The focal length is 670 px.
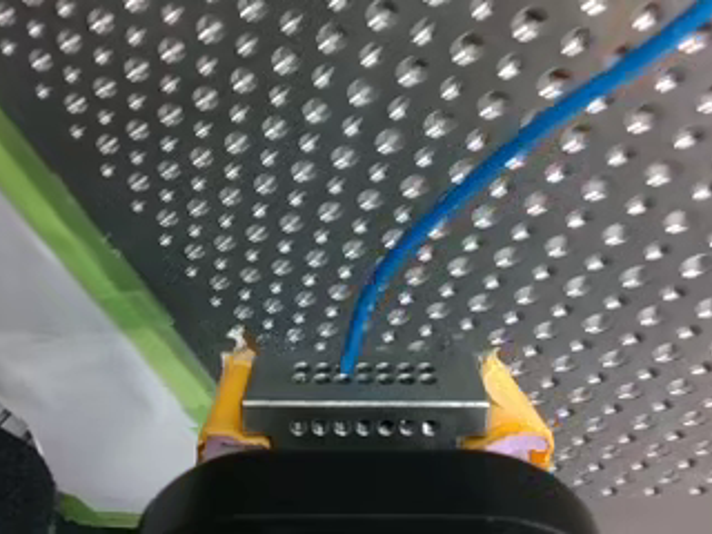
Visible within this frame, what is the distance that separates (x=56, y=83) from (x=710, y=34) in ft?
0.769

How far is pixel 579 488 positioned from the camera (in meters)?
0.335

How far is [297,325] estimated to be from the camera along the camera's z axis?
0.324 metres

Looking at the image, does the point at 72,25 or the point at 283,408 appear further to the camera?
the point at 72,25

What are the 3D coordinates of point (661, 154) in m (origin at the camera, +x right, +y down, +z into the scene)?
(0.095, -0.035, 0.210)

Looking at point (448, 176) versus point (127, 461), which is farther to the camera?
point (127, 461)

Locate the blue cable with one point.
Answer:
(499, 156)

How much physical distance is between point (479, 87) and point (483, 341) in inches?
4.60

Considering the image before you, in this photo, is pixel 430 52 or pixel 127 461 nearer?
pixel 430 52

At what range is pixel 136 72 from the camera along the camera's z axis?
25.7cm

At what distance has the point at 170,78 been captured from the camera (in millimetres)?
255

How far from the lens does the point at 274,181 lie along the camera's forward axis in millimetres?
271

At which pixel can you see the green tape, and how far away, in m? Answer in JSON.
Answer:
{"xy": [78, 241], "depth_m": 0.337}

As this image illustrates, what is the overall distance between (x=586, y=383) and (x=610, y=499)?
0.087m

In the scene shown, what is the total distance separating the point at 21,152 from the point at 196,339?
0.125 m

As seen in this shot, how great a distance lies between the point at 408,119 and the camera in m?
0.231

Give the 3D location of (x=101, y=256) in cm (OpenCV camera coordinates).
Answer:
(-12.9, -0.5, 34.0)

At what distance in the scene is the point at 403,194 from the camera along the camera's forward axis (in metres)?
0.252

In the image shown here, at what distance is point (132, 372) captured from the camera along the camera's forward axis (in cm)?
41.0
